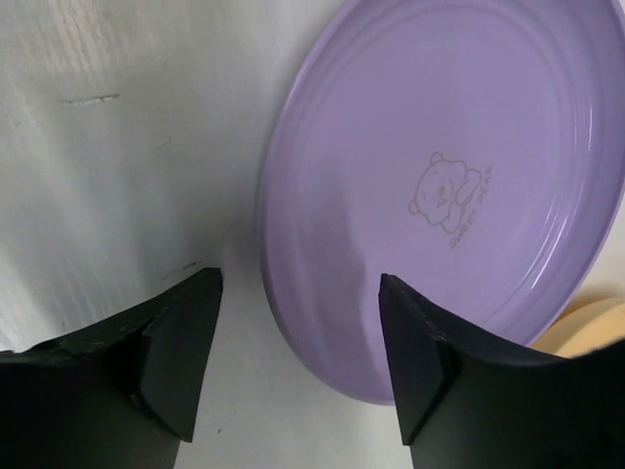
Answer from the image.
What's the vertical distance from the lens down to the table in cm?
It's 14.2 centimeters up.
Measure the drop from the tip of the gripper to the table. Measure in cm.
The drop is 1.5 centimeters.
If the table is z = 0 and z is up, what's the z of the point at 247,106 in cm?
Its height is 0.0 centimeters.
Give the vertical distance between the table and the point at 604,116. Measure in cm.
It's 1.7 centimeters up.
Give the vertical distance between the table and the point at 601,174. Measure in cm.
It's 1.8 centimeters up.
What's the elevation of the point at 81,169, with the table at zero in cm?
Its height is 0.0 centimeters.
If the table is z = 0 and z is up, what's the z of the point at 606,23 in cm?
Its height is 2.1 centimeters.
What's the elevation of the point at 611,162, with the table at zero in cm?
Its height is 2.0 centimeters.
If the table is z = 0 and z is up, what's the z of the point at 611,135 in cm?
Its height is 1.9 centimeters.
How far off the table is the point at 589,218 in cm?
Its height is 1.8 centimeters.
